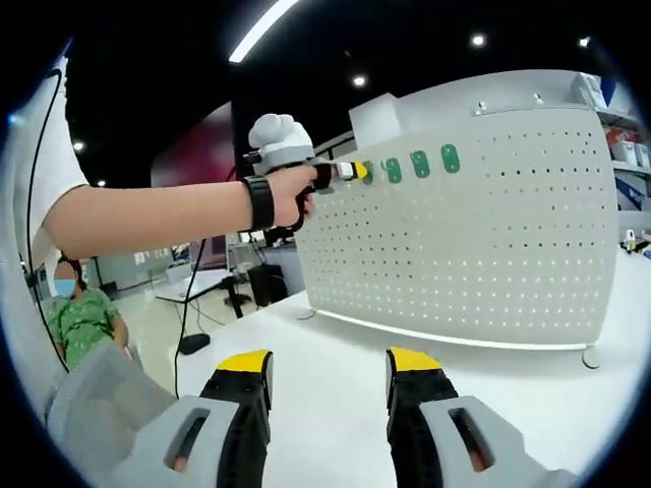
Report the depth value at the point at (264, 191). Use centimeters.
20.3 cm

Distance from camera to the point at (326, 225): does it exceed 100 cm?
no

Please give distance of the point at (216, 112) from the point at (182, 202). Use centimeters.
73.1 cm

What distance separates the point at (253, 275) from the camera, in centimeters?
279.4 cm

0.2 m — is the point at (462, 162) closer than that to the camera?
no

